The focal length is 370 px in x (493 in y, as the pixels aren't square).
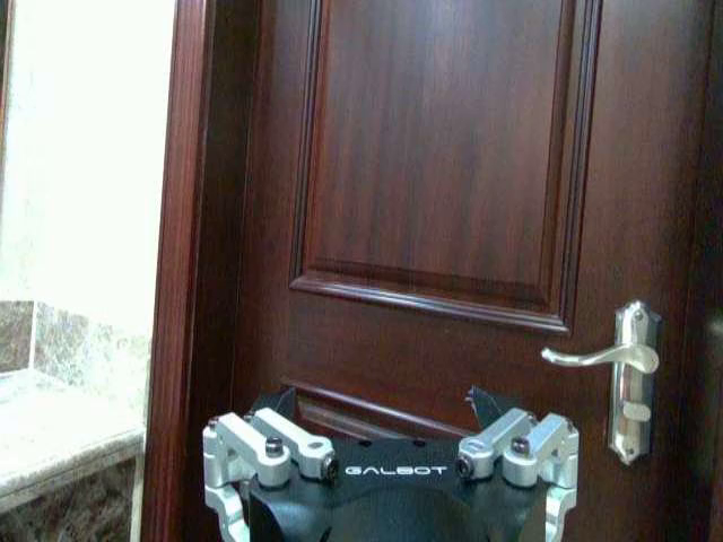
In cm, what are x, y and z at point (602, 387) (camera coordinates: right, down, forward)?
(30.4, 10.8, 46.9)

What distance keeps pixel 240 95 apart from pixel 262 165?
0.331 ft

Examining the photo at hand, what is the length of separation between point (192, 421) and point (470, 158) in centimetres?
56.3

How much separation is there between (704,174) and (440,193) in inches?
12.09

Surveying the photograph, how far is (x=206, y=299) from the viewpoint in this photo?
0.638 metres

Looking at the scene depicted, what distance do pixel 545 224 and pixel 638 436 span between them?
0.227 metres

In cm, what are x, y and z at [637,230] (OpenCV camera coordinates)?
(34.2, -4.2, 46.0)

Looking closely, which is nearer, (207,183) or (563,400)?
(563,400)

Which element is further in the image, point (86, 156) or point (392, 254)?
point (86, 156)

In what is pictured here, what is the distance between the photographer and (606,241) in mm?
474

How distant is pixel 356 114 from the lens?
62.1cm

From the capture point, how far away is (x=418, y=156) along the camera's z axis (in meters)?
0.578

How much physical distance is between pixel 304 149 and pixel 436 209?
255 mm

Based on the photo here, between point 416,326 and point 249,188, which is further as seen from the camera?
point 249,188

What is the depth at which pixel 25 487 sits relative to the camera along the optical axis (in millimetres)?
480

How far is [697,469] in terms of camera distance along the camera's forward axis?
1.266 feet

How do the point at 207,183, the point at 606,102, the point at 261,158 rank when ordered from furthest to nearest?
1. the point at 261,158
2. the point at 207,183
3. the point at 606,102

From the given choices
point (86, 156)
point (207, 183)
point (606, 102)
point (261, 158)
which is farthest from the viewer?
point (86, 156)

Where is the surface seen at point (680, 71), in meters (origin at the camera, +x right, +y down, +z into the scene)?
(0.383, -0.186, 0.447)

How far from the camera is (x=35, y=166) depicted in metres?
0.773

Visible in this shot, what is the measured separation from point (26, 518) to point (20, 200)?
50.8 cm

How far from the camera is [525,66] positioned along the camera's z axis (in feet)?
1.709

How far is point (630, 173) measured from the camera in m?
0.465
